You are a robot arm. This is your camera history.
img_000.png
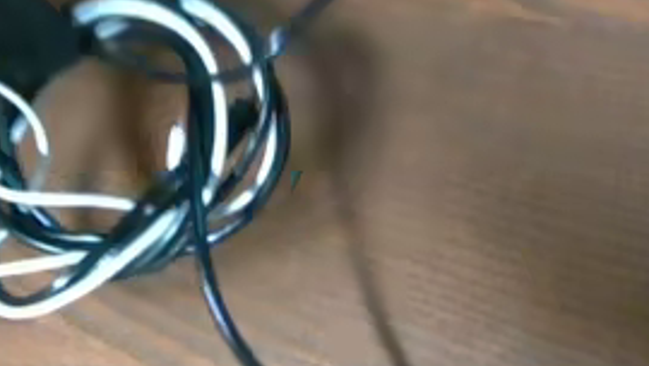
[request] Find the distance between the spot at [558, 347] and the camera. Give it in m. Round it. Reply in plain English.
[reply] Roughly 0.26 m.
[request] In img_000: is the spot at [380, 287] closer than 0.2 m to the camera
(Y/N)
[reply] N.
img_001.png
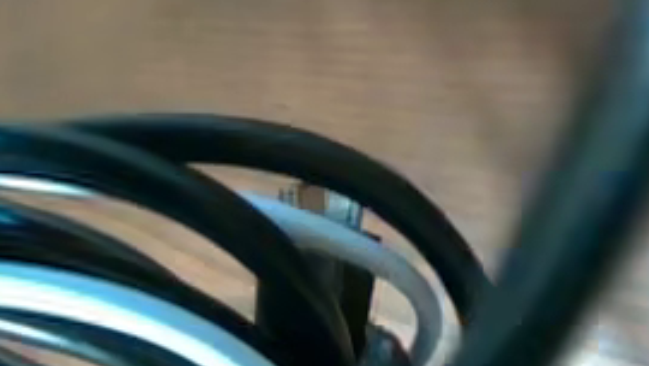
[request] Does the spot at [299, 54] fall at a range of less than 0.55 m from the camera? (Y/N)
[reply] Y.
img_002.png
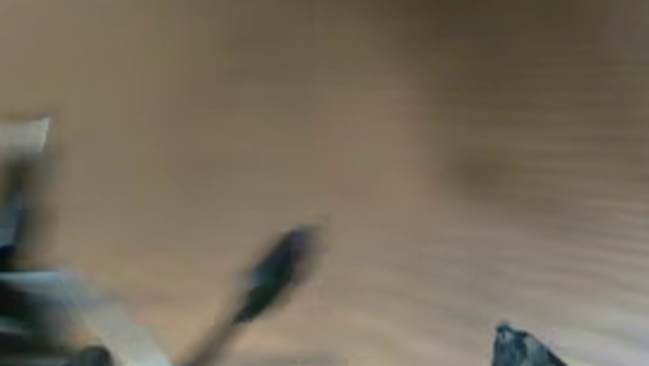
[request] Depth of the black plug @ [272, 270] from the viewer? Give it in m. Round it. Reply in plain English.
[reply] That's 0.31 m.
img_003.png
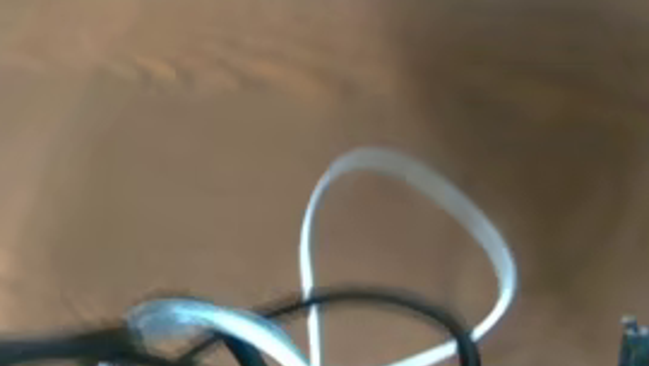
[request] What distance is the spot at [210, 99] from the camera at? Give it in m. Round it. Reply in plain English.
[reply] 0.51 m.
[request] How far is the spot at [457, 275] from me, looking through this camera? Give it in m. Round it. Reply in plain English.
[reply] Approximately 0.34 m.
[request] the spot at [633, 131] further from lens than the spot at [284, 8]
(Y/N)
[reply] N.
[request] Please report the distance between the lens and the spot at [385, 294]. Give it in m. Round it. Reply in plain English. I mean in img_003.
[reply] Roughly 0.35 m from the viewpoint.
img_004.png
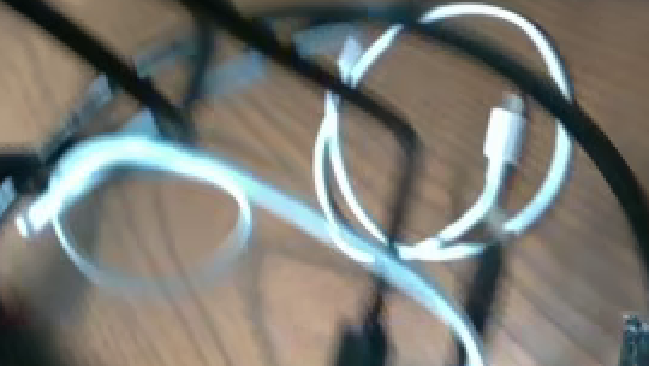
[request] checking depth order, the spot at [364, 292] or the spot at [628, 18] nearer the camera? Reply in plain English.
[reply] The spot at [628, 18], I think.
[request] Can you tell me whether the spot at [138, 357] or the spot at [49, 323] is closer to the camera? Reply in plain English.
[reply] The spot at [138, 357].
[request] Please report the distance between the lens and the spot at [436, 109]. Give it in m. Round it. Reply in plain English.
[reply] It's about 0.30 m away.
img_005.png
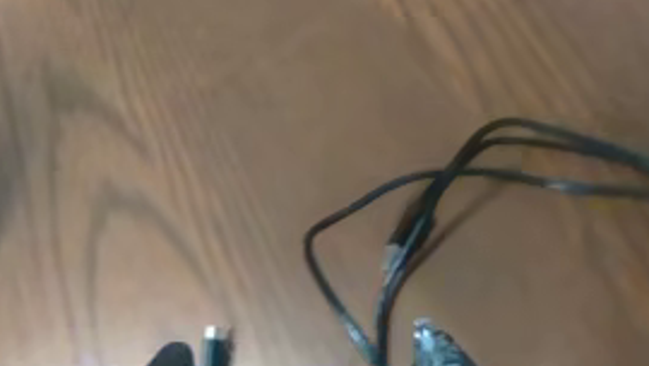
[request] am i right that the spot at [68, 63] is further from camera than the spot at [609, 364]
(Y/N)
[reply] Y.
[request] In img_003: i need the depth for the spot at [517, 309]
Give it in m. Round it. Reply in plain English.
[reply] I'd say 0.31 m.
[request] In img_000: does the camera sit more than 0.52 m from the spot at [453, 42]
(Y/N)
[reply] N.
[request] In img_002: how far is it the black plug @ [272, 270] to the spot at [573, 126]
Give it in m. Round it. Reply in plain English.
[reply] Looks like 0.13 m.
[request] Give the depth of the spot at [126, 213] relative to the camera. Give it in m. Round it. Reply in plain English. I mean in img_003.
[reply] I'd estimate 0.53 m.
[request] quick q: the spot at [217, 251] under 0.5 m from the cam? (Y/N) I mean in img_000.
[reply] Y.
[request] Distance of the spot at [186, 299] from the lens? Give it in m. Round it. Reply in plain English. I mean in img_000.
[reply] 0.29 m from the camera.
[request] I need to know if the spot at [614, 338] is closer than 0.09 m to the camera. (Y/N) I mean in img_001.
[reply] N.
